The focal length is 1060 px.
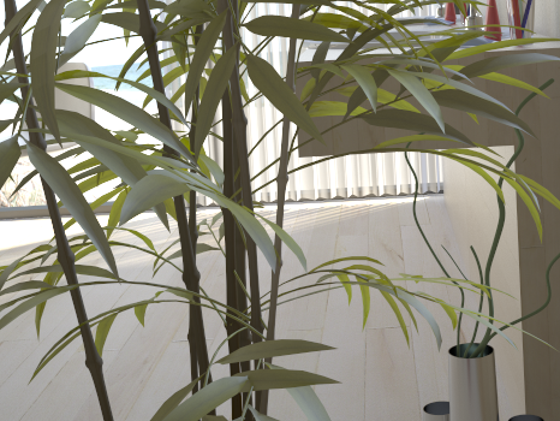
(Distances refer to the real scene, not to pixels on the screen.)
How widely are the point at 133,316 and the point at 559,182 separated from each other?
1.59 m

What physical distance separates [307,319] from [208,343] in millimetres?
291

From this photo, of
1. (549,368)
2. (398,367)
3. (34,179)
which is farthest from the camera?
(34,179)

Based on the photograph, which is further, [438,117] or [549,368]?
[549,368]

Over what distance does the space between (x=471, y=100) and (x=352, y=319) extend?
87.2 inches

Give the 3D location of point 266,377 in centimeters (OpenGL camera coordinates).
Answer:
(-1, -11, -73)

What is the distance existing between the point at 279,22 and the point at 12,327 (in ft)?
8.63

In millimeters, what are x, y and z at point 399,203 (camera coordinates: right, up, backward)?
(498, 26, -4445)

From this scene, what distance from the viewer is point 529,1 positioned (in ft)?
6.50

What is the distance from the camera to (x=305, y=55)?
2092mm

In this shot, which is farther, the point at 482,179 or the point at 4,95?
the point at 482,179

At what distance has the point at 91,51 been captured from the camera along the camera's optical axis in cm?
1475

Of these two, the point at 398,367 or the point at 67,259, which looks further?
the point at 398,367

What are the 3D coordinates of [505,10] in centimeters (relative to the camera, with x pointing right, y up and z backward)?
(65, 57, -298)

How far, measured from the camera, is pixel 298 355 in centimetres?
273

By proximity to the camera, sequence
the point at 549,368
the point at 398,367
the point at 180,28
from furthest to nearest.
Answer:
the point at 398,367 → the point at 549,368 → the point at 180,28

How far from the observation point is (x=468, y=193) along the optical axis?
3088 millimetres

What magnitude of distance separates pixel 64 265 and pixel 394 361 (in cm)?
186

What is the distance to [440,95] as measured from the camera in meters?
0.81

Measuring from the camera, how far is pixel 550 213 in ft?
6.39

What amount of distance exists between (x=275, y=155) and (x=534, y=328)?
259cm

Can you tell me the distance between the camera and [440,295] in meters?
3.12

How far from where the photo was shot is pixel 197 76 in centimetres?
72
